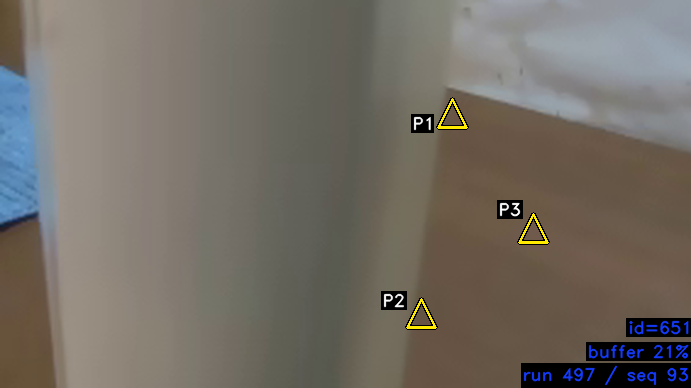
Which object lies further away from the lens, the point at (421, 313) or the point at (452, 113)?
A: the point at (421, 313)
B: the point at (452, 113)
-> B
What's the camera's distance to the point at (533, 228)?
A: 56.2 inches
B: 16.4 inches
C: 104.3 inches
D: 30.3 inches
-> B
